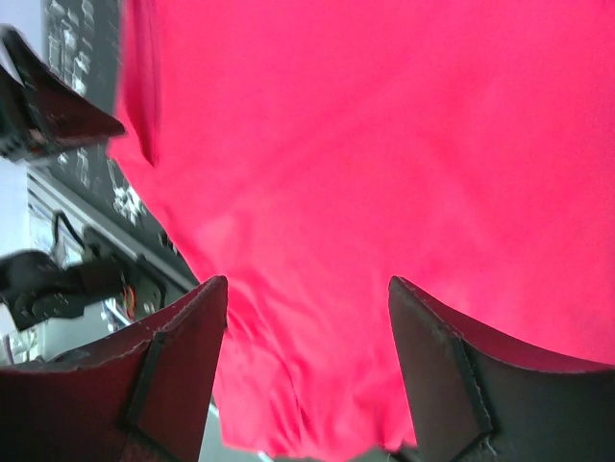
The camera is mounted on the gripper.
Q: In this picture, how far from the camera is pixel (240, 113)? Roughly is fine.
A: 0.36 metres
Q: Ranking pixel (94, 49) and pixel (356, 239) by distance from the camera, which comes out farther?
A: Pixel (94, 49)
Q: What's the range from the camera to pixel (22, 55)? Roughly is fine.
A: 0.32 metres
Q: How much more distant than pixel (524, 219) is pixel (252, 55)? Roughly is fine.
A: 0.10 metres
